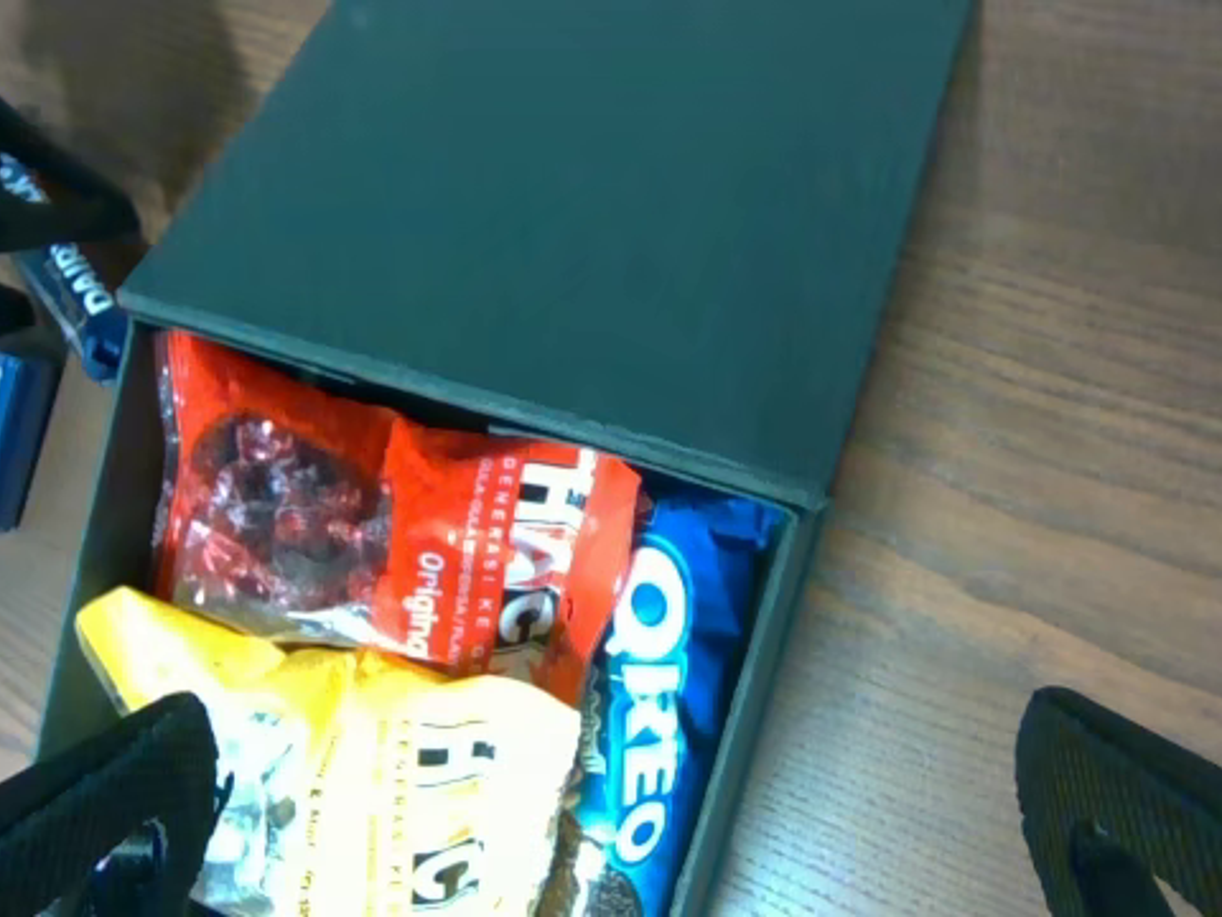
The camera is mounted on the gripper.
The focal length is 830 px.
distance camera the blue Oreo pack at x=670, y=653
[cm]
22.2

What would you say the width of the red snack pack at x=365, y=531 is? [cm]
6.9

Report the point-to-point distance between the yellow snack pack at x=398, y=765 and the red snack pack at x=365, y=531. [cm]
6.7

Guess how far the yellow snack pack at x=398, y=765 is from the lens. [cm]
21.4

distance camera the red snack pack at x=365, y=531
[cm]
24.2

